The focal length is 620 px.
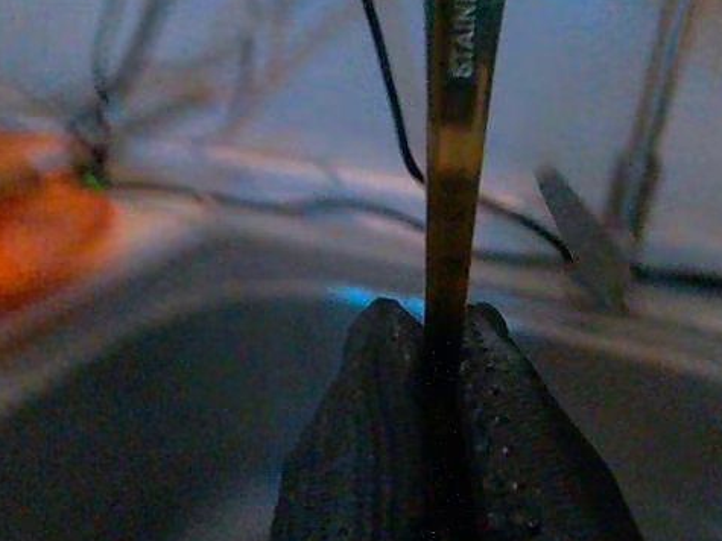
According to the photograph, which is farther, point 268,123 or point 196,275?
point 268,123

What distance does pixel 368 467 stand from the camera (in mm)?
62

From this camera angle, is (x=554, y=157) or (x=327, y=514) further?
(x=554, y=157)

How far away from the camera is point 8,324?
290 mm

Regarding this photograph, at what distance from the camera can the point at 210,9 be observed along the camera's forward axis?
393 millimetres

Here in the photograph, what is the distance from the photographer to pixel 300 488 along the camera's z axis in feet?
0.208

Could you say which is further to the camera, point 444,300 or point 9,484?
point 9,484

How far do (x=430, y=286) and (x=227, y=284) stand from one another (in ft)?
0.922

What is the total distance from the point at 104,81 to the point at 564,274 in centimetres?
34.5

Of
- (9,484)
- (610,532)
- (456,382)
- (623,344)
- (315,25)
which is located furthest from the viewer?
(315,25)

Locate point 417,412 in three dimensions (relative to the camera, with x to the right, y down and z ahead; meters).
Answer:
(0.006, 0.016, 0.069)

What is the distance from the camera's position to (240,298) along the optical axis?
1.114 ft

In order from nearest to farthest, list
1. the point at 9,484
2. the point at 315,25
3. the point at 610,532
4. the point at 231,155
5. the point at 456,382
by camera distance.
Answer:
the point at 610,532, the point at 456,382, the point at 9,484, the point at 315,25, the point at 231,155

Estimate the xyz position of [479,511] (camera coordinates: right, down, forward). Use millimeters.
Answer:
(12, 25, 61)

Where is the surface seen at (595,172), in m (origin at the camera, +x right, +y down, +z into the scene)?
(0.138, -0.058, 0.353)

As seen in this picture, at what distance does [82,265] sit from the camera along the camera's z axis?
1.104ft

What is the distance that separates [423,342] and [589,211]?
9.53 inches

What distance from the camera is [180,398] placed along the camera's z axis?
1.061 ft

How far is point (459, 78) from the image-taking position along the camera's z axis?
0.066m

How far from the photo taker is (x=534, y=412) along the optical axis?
67mm

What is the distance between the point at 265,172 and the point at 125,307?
156 mm

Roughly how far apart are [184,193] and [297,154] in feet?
0.294

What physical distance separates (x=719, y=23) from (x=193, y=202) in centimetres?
34.3
